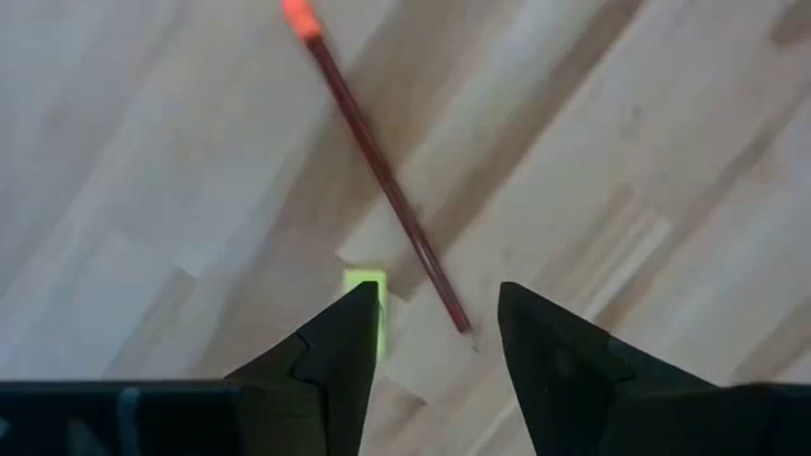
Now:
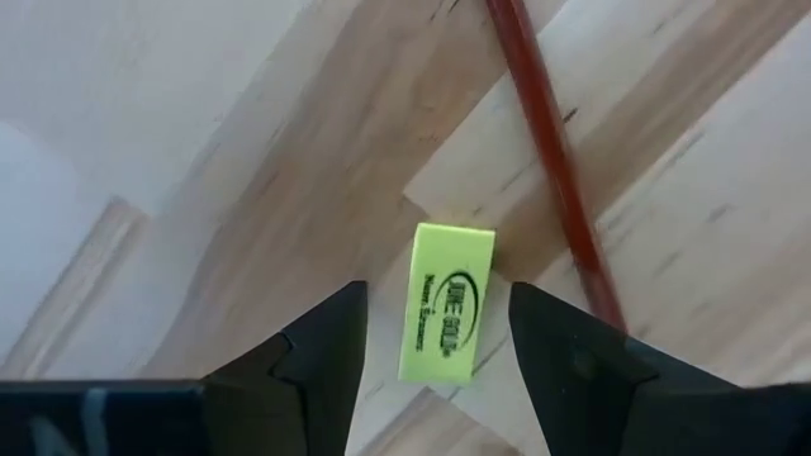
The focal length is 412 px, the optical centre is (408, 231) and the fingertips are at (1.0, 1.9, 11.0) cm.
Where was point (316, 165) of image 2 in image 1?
[287, 243]
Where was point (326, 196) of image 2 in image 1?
[293, 259]
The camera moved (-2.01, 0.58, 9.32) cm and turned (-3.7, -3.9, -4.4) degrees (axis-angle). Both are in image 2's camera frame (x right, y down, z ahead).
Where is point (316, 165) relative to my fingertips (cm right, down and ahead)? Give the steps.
In image 1: (287, 243)
Lens distortion: small
With the camera's turn undone = (287, 243) rotated by (3.7, 3.9, 4.4) degrees = (317, 208)
Parallax in y = 208 - 165 = 43 px
Pixels from centre = 208 - 231 = -23 px
Depth = (focal length × move down - pixels from centre × move ahead) / parallax = (412 × 0.58 - (-23) × 9.32) / 43 = (238.96 - (-214.36)) / 43 = 453.32 / 43 = 10.5 cm
Right of the camera = (x - centre x) × depth / focal length = (316 - 408) × 10.5 / 412 = -2.3 cm
Down from the camera = (y - centre y) × depth / focal length = (165 - 231) × 10.5 / 412 = -1.7 cm
From the fingertips = (right, down, depth) - fingertips = (-2.3, -1.7, 10.5) - (1.0, 1.9, 11.0) = (-3.3, -3.6, -0.5) cm
Between the fingers? no
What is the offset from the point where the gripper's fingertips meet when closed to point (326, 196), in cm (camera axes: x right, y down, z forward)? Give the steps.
In image 1: (293, 259)
Lens distortion: small
With the camera's turn undone = (293, 259) rotated by (3.7, 3.9, 4.4) degrees = (322, 224)
Parallax in y = 224 - 196 = 28 px
Pixels from centre = 224 - 231 = -7 px
Depth = (focal length × move down - pixels from centre × move ahead) / parallax = (412 × 0.58 - (-7) × 9.32) / 28 = (238.96 - (-65.24)) / 28 = 304.2 / 28 = 10.9 cm
Right of the camera = (x - centre x) × depth / focal length = (326 - 408) × 10.9 / 412 = -2.2 cm
Down from the camera = (y - centre y) × depth / focal length = (196 - 231) × 10.9 / 412 = -0.9 cm
From the fingertips = (right, down, depth) - fingertips = (-2.2, -0.9, 10.9) - (1.0, 1.9, 11.0) = (-3.2, -2.8, -0.1) cm
Between the fingers? no
